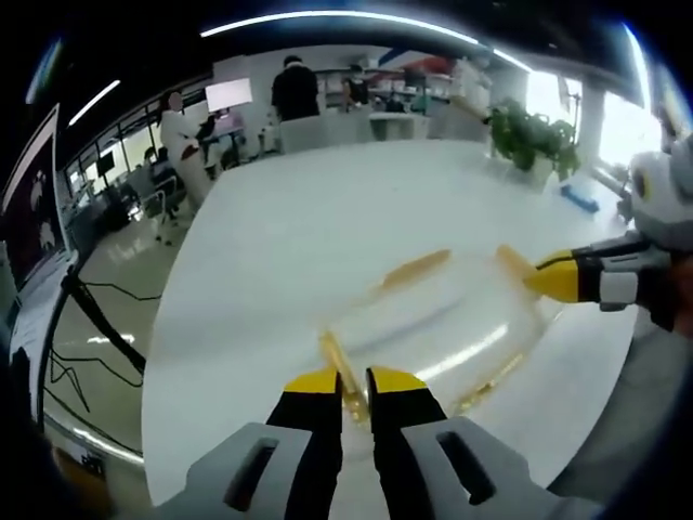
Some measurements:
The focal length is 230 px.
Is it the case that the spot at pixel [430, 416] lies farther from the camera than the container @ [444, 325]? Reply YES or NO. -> NO.
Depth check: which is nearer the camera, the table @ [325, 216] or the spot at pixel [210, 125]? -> It looks like the table @ [325, 216] is nearer.
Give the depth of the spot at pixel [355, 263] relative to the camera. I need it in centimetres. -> 32.8 centimetres, roughly.
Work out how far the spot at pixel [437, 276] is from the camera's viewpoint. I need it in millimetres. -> I'd estimate 284 millimetres.
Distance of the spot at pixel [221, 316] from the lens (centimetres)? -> The spot at pixel [221, 316] sits about 26.2 centimetres away.
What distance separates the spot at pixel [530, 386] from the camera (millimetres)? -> 158 millimetres from the camera.
